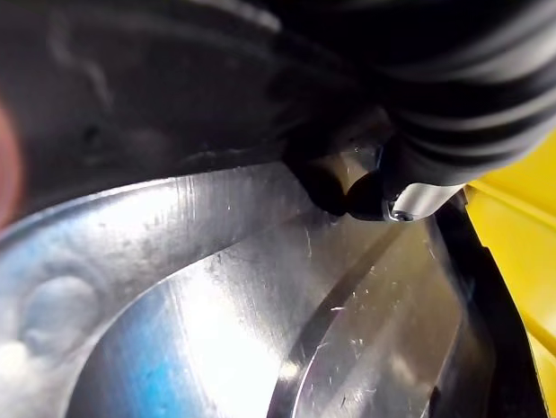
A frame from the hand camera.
Question: How far would I have to move to get from the point at (304,354) to the point at (278,128) in a straight line?
A) 12.1 centimetres B) 7.0 centimetres
Answer: B)

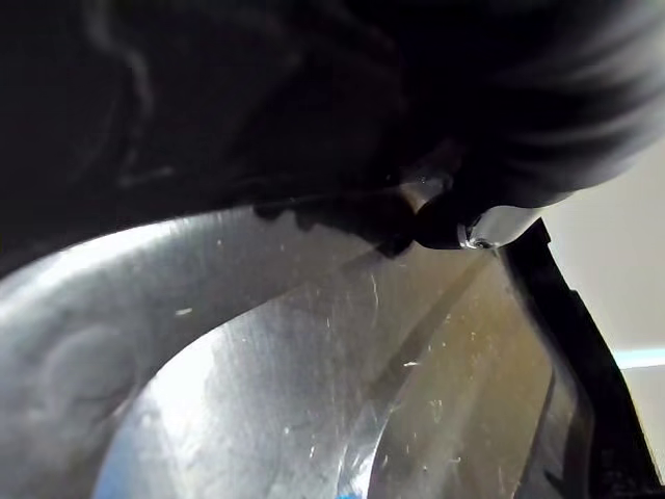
Question: How far would I have to move to get from the point at (168,340) to the point at (181,372) in a straight line? Report lengths in centimetres.
Answer: 0.8 centimetres

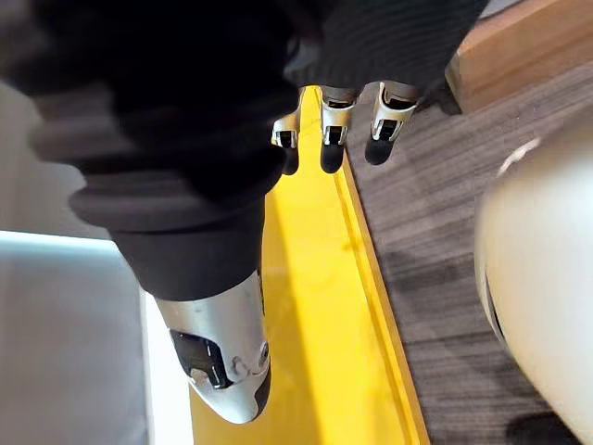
Question: How far would I have to move to get from the point at (535,34) to the point at (29,238) in a straight line?
A) 164.3 centimetres B) 232.9 centimetres C) 115.9 centimetres
Answer: C)

